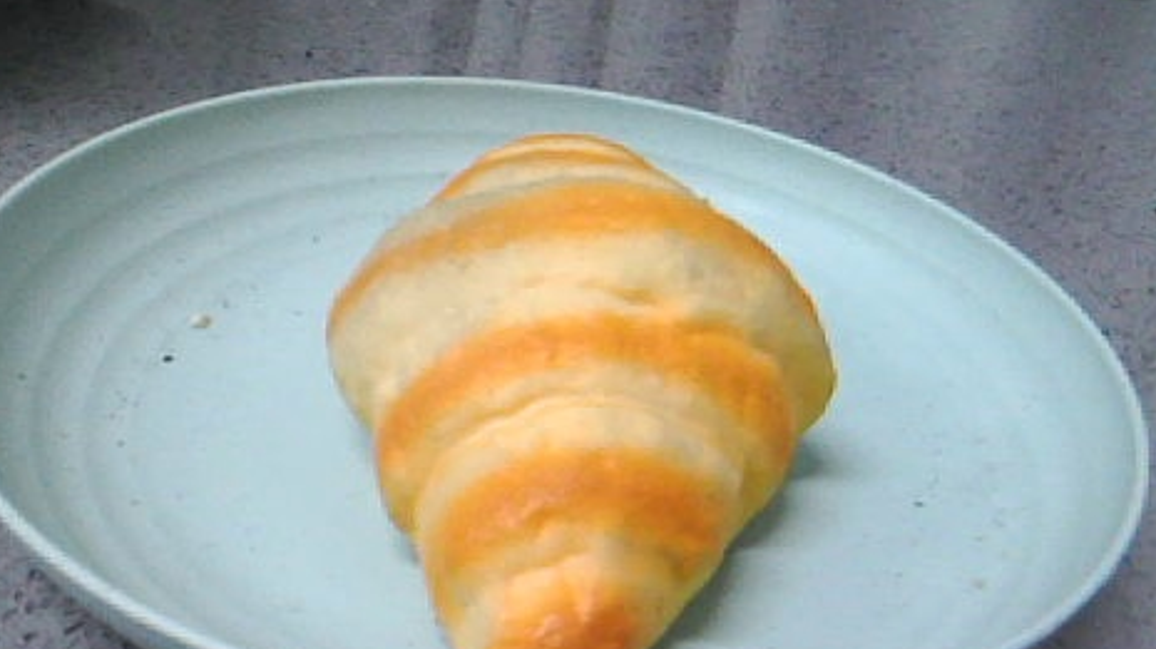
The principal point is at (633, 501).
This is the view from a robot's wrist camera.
Prompt: Give the position of the bread in the camera frame (x forward, y left, z up), in meters.
Response: (0.177, 0.007, 0.020)

